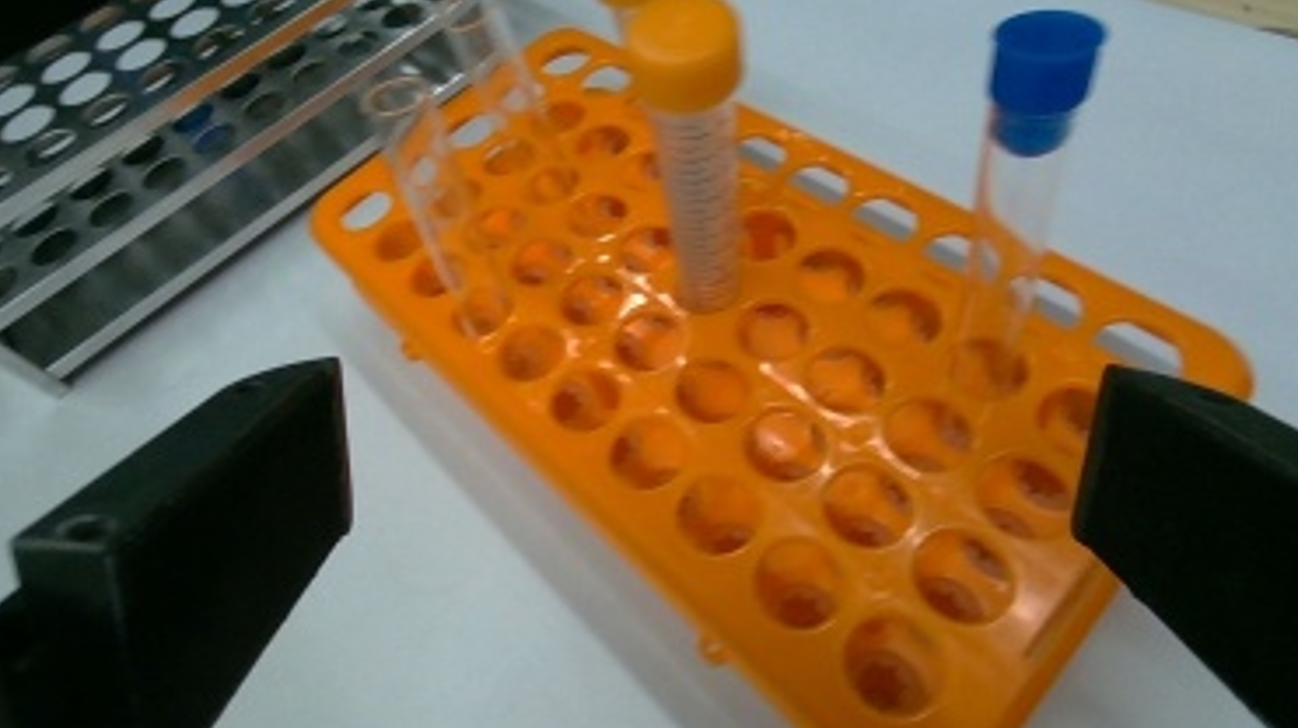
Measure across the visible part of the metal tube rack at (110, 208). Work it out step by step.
Real size ≈ 11.4 cm
Edge pixels: (105, 6), (270, 223)
Apparent size = √((270 − 105)² + (223 − 6)²) = 273 px
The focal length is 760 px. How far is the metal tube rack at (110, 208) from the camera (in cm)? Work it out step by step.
Depth = focal length × real size ÷ apparent size = 760 × 11.4 ÷ 273 = 31.7 cm
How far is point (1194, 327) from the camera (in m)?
0.17
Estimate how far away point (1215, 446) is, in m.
0.07
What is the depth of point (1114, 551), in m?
0.09
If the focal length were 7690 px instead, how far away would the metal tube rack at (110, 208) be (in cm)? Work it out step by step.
Depth = focal length × real size ÷ apparent size = 7690 × 11.4 ÷ 273 = 321.1 cm
